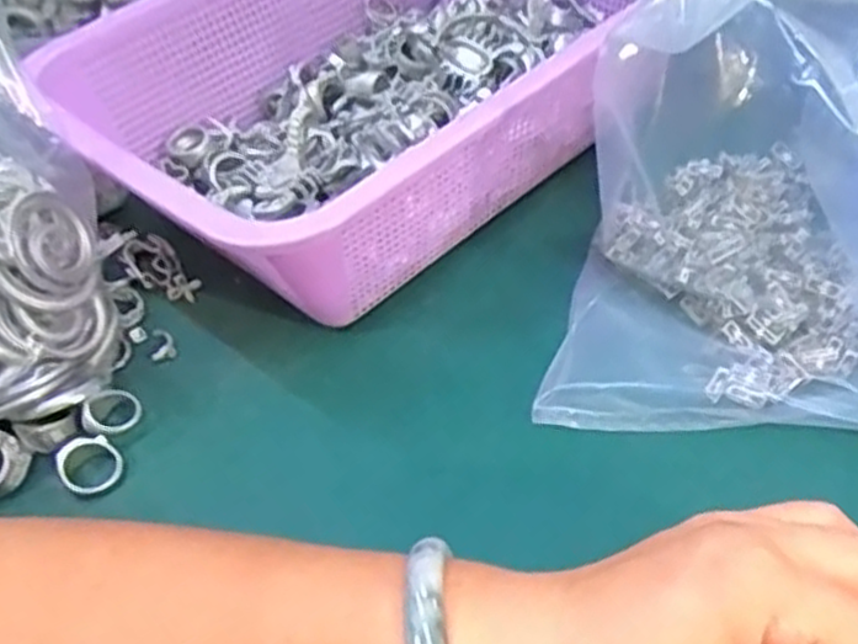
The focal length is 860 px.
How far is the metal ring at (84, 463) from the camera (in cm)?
34.9
